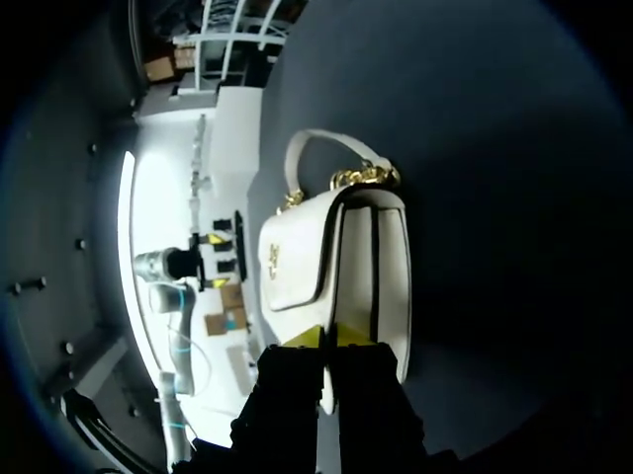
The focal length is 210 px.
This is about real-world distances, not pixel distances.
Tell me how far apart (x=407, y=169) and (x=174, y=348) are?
0.847 m

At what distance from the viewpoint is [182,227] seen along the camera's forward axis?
7.540ft

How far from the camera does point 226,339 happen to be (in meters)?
2.475

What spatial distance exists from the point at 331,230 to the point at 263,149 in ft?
1.554

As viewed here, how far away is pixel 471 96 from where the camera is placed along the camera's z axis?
0.065 metres

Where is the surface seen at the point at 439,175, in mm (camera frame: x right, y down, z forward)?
(60, -37, 95)

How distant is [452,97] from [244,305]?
9.348 feet

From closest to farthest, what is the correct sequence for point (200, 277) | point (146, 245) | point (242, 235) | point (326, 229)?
point (326, 229) → point (200, 277) → point (242, 235) → point (146, 245)

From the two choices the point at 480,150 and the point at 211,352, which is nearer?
the point at 480,150

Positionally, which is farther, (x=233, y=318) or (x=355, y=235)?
(x=233, y=318)

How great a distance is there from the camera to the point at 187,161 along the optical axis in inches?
91.48

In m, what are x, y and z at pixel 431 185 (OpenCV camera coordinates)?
(0.057, -0.033, 0.101)

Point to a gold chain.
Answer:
(364, 177)

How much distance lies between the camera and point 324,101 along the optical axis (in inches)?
7.61

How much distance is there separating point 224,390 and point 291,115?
360.2 centimetres

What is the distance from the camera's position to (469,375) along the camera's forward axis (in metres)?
0.077

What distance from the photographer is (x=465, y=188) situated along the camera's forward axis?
0.083 meters

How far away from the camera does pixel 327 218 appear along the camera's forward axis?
11.8cm
